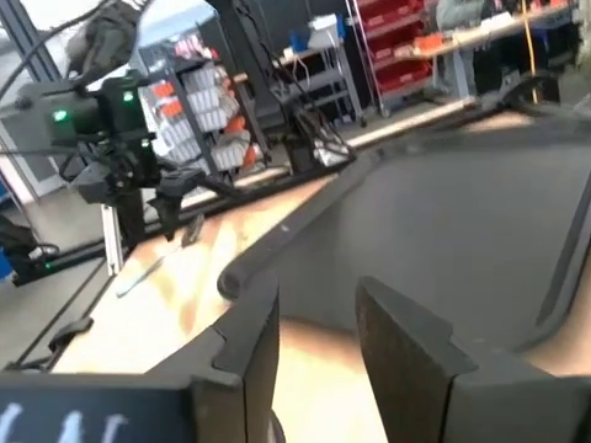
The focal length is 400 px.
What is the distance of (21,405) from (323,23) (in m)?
3.568

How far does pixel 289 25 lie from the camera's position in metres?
3.344

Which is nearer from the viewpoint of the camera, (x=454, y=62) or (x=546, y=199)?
(x=546, y=199)

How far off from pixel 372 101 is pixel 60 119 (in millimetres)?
3482

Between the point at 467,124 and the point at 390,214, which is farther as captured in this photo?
the point at 467,124

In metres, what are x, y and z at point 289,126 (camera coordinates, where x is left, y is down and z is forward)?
(0.010, -0.162, 0.682)

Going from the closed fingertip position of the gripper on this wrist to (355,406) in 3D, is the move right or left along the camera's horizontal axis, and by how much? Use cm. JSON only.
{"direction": "right", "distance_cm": 3.6}

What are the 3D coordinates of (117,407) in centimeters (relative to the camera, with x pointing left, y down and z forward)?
(1.6, 1.7, 3.5)

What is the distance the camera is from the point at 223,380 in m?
0.052

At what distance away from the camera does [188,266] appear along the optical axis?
585 millimetres

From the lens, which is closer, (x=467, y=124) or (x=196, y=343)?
(x=196, y=343)

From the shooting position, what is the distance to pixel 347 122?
353.3 centimetres

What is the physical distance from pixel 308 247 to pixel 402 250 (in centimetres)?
12.2

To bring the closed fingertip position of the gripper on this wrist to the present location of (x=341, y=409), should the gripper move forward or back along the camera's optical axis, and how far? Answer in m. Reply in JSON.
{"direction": "forward", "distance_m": 0.171}

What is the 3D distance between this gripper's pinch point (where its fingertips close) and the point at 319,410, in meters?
0.212

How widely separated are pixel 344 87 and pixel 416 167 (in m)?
3.001

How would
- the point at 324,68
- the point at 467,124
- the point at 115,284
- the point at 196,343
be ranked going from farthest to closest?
the point at 324,68
the point at 467,124
the point at 115,284
the point at 196,343

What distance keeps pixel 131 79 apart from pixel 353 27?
11.131 ft

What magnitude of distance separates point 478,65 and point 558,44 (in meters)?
0.510

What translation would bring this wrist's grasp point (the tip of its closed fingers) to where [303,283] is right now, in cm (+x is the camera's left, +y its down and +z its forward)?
(-0.3, 4.9, 32.9)

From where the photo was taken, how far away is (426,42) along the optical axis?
2.390 metres

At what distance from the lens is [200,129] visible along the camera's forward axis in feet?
8.427

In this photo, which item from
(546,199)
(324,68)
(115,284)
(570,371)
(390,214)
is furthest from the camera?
(324,68)

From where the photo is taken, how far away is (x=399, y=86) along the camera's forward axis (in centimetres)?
364.5

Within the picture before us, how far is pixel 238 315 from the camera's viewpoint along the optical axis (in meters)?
0.079

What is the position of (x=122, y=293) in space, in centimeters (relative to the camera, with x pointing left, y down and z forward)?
(25.7, 10.7, 58.0)

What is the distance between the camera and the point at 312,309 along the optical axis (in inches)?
15.40
